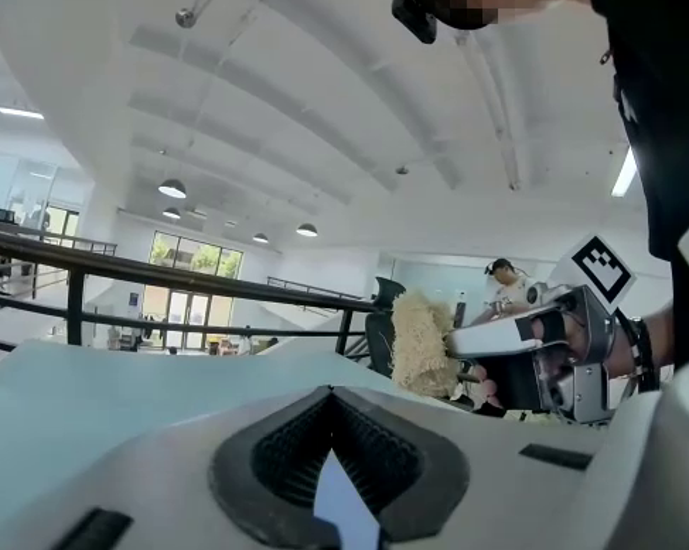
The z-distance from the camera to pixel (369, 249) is 5.41 m.
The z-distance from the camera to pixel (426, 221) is 4.48 m.
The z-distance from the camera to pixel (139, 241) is 4.72 m.
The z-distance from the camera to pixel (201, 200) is 5.44 m.
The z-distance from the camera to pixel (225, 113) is 2.96 m.
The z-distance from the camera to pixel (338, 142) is 3.63 m.
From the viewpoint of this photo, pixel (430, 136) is 2.96 m away.
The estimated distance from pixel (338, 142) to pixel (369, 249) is 2.66 m.
